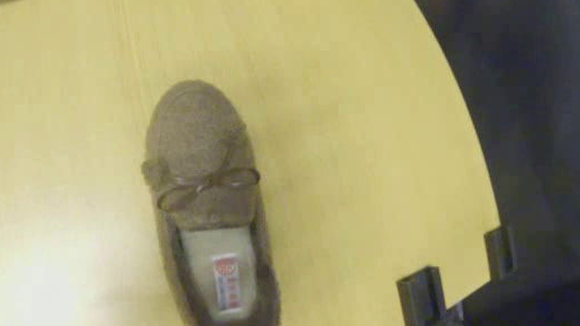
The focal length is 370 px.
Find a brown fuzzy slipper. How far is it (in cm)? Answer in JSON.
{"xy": [199, 168], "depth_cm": 24.1}
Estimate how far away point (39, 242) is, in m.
0.27
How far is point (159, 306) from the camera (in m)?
0.29
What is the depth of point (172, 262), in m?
0.25
